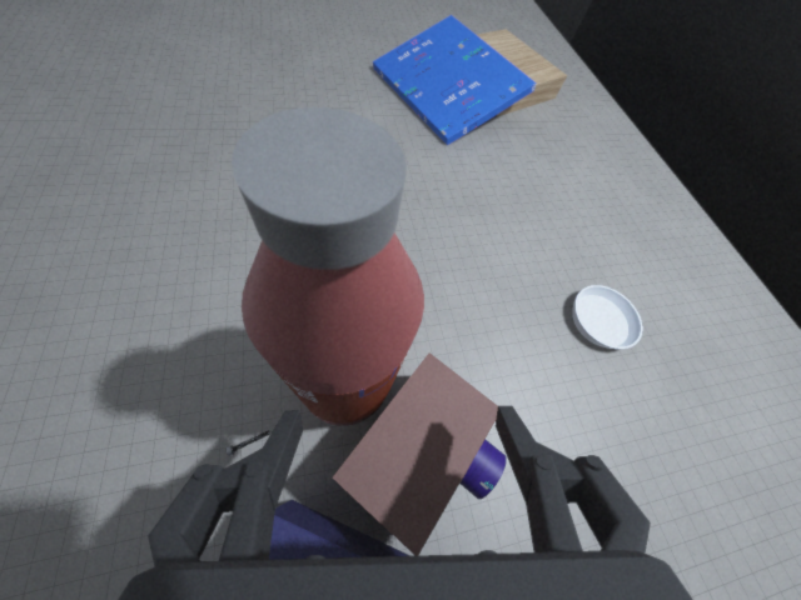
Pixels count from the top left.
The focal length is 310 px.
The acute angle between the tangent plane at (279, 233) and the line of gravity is 0 deg.
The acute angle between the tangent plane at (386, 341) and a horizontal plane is 65 deg.
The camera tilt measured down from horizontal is 62 deg.
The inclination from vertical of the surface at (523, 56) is 90 deg.
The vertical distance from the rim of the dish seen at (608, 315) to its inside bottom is 0.8 cm.
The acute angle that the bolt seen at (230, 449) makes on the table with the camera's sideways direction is 27 deg.
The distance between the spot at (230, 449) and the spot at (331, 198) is 17.4 cm.
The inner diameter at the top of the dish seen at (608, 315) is 5.0 cm.
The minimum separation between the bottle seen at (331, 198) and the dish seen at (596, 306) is 14.6 cm.
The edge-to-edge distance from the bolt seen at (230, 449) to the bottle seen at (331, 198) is 2.3 cm.
